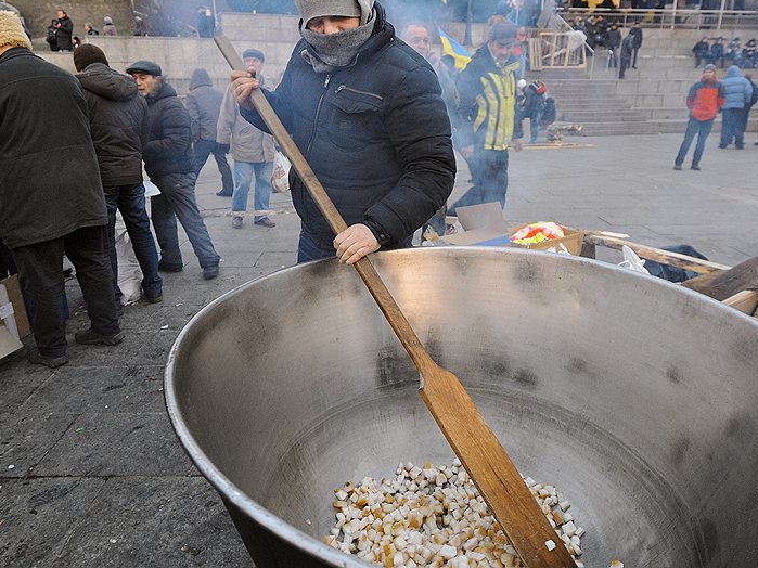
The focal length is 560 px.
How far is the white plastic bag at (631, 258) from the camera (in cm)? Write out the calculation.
Edges: (617, 264), (648, 273)
Actual size ≈ 21.3 cm
Size in the image = √((648 − 617)² + (273 − 264)²) = 32 px
Distance from the camera = focal length × actual size ÷ size in the image = 560 × 21.3 ÷ 32 = 372.8 cm
